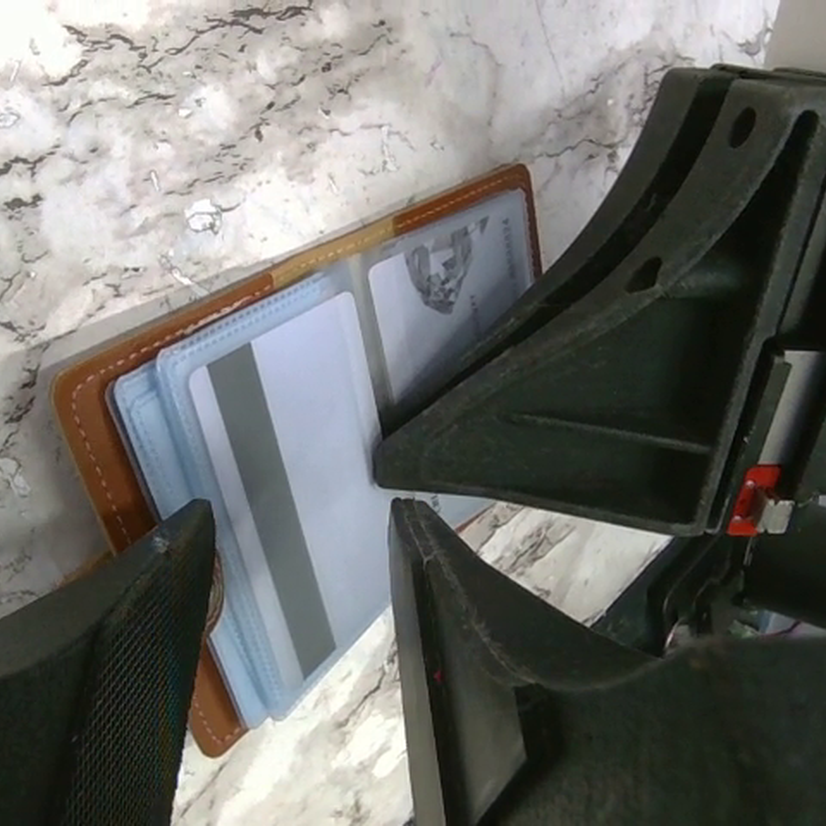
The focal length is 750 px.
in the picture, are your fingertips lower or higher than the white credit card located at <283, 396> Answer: In the picture, the fingertips appear lower than the white credit card located at <283, 396>.
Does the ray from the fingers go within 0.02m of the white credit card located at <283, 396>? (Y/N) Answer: Y
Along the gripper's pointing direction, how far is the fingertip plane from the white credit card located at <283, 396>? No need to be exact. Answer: About 4cm.
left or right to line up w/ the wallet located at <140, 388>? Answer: The answer is left.
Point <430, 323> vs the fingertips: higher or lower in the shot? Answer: In the shot, point <430, 323> appears higher than the fingertips.
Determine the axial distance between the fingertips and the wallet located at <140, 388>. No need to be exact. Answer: Around 2cm forward.
